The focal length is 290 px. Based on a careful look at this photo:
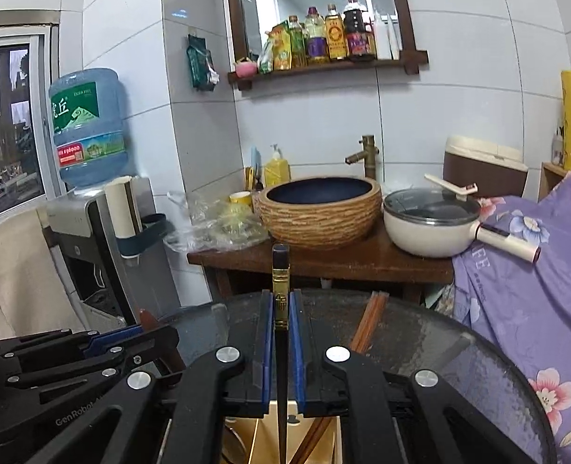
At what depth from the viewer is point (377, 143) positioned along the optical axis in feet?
3.340

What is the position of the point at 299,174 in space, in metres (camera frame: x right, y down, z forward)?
(0.057, -0.238, 1.172)

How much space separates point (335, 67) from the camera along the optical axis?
887 mm

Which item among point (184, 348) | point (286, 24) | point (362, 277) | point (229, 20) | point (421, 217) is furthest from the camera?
point (229, 20)

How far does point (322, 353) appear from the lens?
84mm

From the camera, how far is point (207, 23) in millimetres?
886

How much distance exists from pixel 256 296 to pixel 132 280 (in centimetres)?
50.6

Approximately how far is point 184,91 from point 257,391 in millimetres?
982

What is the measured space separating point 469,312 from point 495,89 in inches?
32.14

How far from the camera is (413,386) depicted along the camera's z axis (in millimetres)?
66

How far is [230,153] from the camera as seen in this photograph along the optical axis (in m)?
1.140

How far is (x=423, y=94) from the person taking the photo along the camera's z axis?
88.6 centimetres

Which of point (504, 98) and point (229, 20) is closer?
point (504, 98)

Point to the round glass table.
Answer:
(443, 366)

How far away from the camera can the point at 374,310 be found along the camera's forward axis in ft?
0.657

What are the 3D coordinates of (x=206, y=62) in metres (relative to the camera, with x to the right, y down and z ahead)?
(-0.270, -0.582, 0.843)

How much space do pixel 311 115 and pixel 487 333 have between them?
95.5cm

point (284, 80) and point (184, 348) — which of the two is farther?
point (284, 80)
